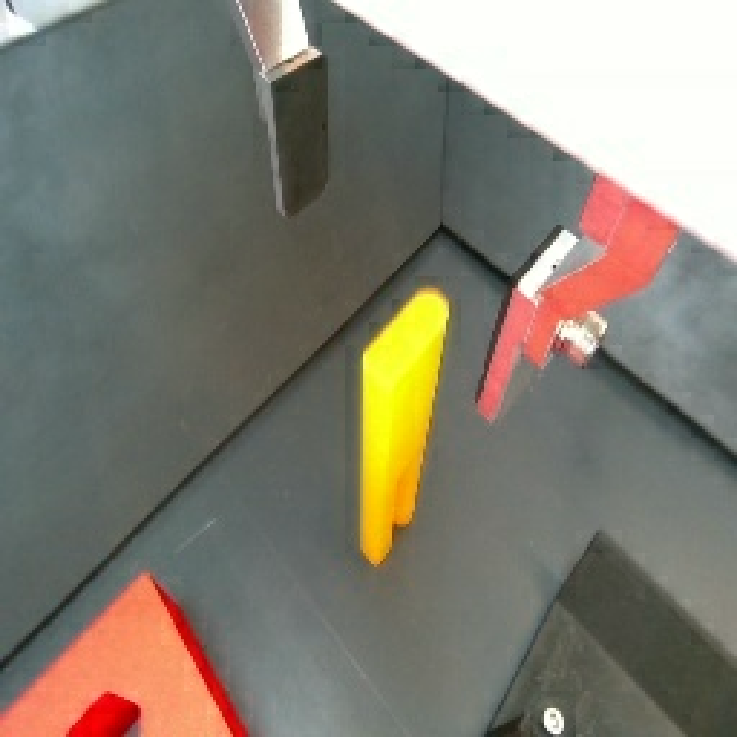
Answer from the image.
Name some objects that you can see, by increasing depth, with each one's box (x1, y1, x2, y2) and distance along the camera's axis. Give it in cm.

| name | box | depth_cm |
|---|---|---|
| yellow plastic block | [360, 288, 449, 564] | 16.2 |
| red block | [0, 576, 248, 737] | 21.3 |

